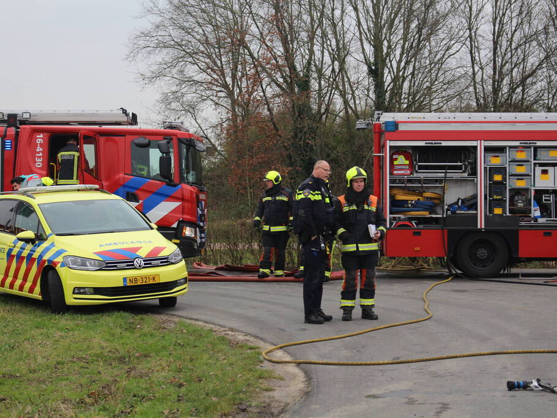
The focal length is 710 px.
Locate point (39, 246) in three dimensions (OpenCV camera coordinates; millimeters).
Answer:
(-3199, 507, 9541)

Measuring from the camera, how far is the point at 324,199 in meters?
8.85

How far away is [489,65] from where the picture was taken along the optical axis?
3051 cm

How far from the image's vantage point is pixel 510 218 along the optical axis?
44.7ft

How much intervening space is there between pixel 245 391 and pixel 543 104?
26439mm

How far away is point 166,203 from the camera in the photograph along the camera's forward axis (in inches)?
550

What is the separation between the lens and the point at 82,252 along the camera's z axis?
911cm

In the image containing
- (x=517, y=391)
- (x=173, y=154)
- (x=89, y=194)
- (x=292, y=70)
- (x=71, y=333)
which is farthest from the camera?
(x=292, y=70)

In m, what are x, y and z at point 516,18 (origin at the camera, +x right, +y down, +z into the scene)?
(10.08, -8.04, 29.99)

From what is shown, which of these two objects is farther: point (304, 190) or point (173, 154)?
point (173, 154)

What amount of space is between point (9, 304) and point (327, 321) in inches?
182

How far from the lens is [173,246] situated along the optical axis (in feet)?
32.6

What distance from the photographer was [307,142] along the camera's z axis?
26524mm

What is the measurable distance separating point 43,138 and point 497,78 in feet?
70.4

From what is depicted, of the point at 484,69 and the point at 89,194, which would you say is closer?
the point at 89,194

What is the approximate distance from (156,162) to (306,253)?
6.07 m

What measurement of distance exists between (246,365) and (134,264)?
301cm

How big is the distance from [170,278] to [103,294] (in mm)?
914

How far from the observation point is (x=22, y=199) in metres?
10.5

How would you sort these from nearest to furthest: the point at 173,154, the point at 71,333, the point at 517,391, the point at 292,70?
the point at 517,391 → the point at 71,333 → the point at 173,154 → the point at 292,70

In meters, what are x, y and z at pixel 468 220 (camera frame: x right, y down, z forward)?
(3.67, 0.22, 13.68)

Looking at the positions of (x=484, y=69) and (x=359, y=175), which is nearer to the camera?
(x=359, y=175)

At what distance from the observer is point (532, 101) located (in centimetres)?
2931
